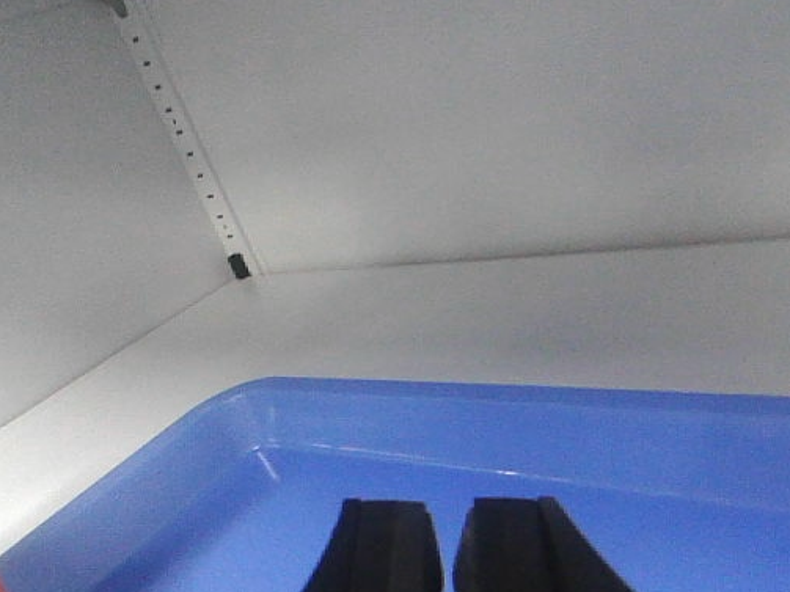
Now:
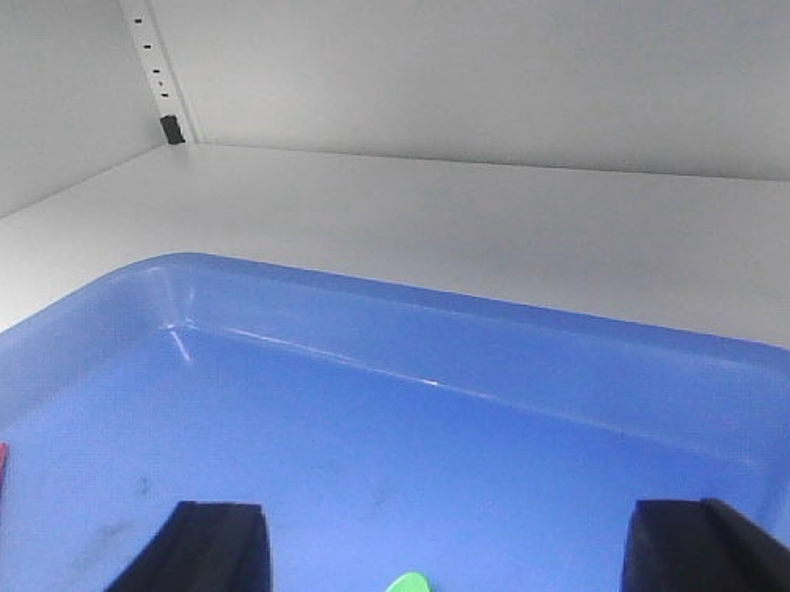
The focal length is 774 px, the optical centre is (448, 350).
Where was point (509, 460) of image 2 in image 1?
hidden
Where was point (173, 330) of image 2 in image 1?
[259, 451]
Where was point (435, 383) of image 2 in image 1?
[512, 473]
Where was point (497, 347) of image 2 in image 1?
[560, 431]
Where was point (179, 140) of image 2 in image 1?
[246, 274]
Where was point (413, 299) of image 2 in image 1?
[476, 395]
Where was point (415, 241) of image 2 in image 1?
[472, 339]
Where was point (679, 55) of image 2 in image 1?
[697, 136]
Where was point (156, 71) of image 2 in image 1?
[220, 216]
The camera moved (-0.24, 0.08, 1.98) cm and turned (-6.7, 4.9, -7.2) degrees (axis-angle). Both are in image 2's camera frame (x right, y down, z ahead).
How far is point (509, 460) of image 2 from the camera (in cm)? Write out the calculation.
In image 1: hidden, so can't triangulate
Depth by eye ≈ 25.7 cm
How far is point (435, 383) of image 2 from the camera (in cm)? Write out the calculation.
In image 1: (512, 473)
Lens distortion: small
With the camera's turn undone = (512, 473) rotated by (6.7, -4.9, 7.2) degrees = (435, 384)
Disparity in y = 384 - 383 = 1 px, too small to triangulate
Depth by eye ≈ 30.0 cm
